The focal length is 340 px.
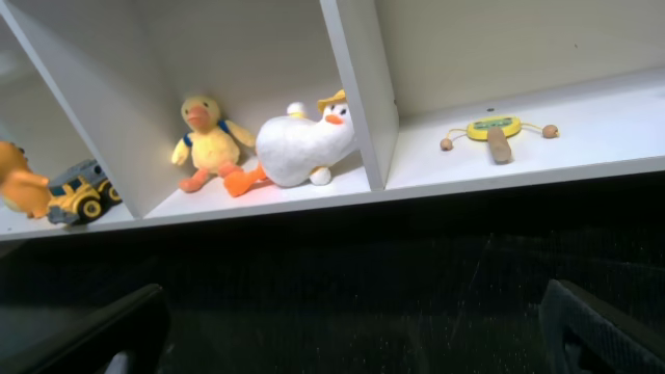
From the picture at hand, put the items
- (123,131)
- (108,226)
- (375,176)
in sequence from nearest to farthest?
1. (375,176)
2. (123,131)
3. (108,226)

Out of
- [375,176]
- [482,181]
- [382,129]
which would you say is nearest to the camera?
[482,181]

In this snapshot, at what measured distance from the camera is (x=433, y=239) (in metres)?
0.371

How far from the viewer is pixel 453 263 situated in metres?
0.333

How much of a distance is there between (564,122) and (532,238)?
119 mm

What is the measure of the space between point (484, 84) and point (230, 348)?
1.395 ft

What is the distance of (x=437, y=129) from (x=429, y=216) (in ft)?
0.345

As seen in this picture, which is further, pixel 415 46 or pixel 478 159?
pixel 415 46

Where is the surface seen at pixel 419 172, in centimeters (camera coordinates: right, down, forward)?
(8.5, -1.6, 32.5)

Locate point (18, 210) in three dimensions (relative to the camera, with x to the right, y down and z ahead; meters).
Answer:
(-0.575, 0.037, 0.622)

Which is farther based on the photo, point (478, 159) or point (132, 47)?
point (132, 47)

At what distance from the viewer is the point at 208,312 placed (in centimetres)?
37.5

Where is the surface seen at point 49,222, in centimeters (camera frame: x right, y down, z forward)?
(-43.0, 5.0, 51.6)

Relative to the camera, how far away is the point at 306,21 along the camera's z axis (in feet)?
1.371

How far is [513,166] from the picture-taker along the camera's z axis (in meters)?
0.287

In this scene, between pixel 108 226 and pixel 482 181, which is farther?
pixel 108 226

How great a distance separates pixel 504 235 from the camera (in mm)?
347

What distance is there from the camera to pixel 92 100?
1.284 ft

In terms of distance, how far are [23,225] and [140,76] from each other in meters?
0.326

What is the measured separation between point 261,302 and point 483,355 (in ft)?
0.720

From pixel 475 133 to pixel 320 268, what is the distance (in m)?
0.222

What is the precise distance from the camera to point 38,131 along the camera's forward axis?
27.62 inches

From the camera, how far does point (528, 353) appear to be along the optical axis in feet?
0.780
